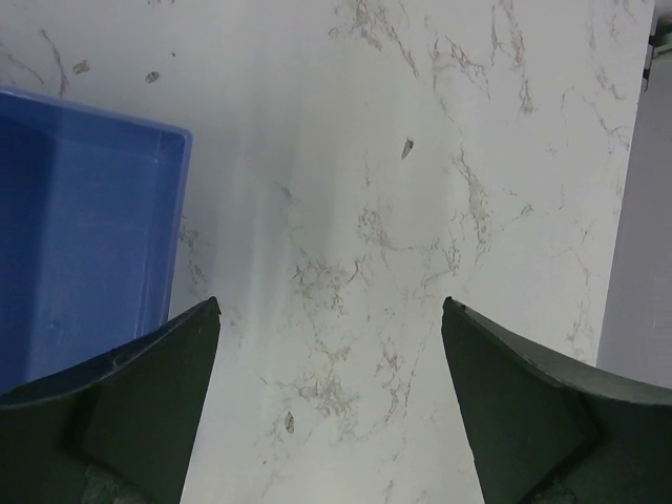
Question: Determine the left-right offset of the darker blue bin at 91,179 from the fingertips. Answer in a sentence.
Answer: The lateral shift required before the jaws line up with the darker blue bin at 91,179 is 0.103 metres to the left.

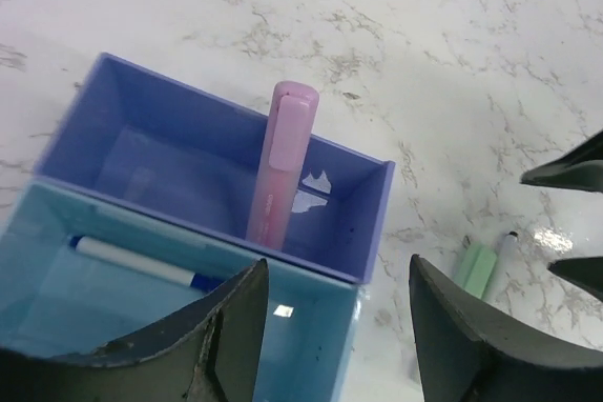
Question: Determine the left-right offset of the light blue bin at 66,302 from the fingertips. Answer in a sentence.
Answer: The lateral shift required before the jaws line up with the light blue bin at 66,302 is 0.156 metres to the left.

